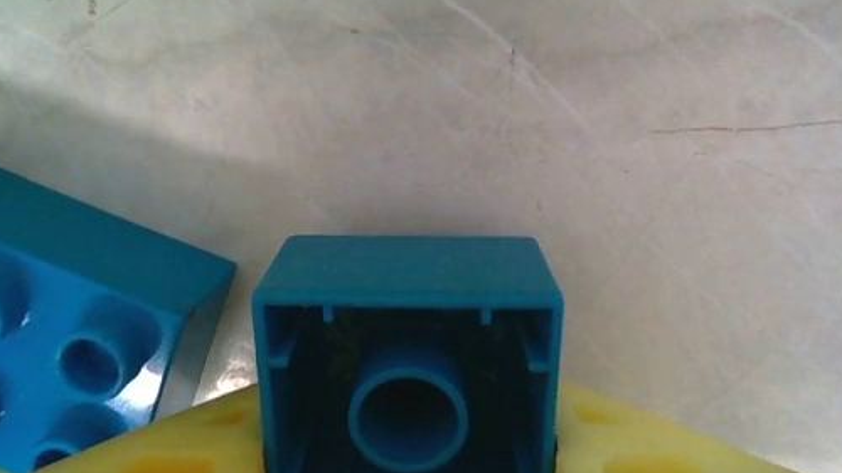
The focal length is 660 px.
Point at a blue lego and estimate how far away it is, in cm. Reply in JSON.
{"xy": [410, 349], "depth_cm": 7.9}
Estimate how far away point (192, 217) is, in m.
0.097
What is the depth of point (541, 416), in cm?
7.3
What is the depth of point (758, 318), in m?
0.090
